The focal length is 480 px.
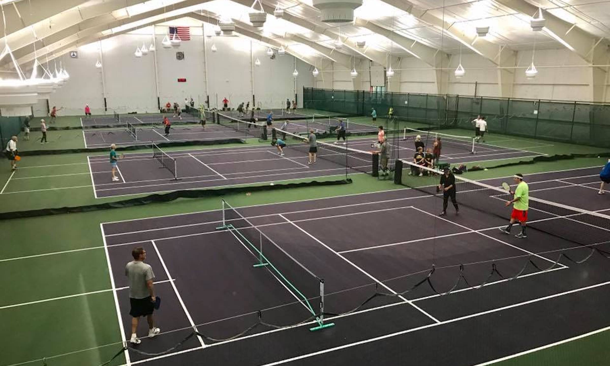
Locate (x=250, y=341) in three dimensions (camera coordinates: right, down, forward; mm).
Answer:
(-986, 2865, 8633)

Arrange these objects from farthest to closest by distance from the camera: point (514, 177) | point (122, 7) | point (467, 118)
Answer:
point (467, 118)
point (122, 7)
point (514, 177)

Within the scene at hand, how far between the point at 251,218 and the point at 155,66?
4723 centimetres

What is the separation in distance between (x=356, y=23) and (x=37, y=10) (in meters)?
24.1

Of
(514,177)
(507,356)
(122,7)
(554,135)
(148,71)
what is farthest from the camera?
(148,71)

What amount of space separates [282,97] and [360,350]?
5950 cm

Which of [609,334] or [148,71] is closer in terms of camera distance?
[609,334]

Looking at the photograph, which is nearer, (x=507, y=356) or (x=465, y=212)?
(x=507, y=356)

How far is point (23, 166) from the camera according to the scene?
26.1m

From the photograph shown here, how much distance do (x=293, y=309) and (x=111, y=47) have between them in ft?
177

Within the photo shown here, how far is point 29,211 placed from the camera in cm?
1680

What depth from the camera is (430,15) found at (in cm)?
3089

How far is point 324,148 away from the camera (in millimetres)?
30531

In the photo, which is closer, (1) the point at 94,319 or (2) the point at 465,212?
(1) the point at 94,319

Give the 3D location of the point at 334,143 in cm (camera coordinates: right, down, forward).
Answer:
(203, -271, 3272)

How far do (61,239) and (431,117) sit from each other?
36.1m

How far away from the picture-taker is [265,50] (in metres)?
62.9

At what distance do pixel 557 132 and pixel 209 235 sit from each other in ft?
92.3

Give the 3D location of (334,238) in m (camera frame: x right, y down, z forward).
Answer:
(0.86, 1.64, 14.19)

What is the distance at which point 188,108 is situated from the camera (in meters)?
56.7

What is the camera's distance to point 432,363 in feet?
25.8

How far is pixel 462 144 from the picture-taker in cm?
3181

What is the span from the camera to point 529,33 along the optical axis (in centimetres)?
3138
